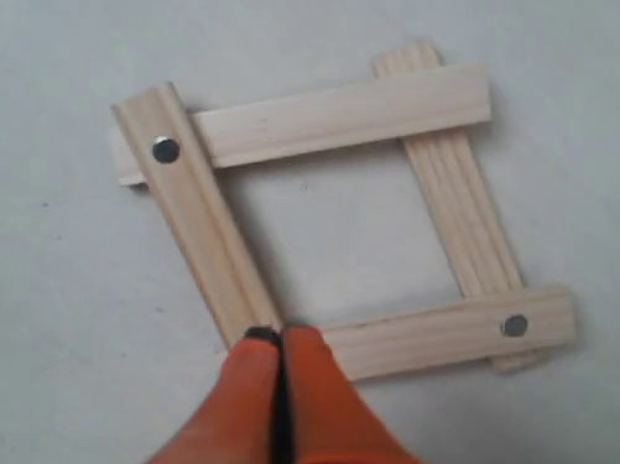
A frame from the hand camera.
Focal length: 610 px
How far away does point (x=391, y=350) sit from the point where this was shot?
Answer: roughly 18.9 cm
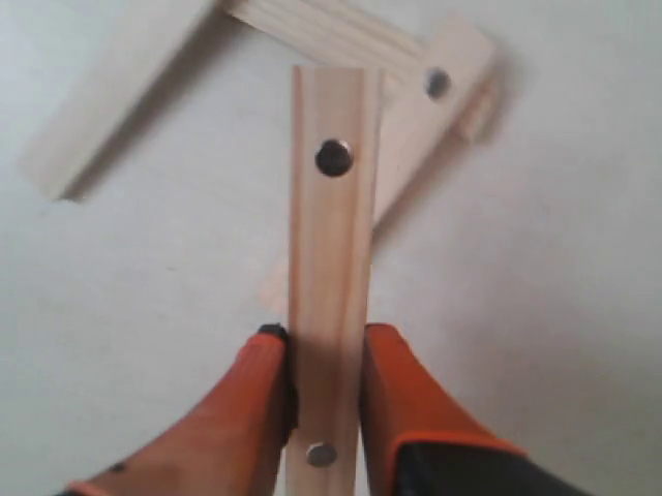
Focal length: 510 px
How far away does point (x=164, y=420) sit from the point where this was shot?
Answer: roughly 18.8 cm
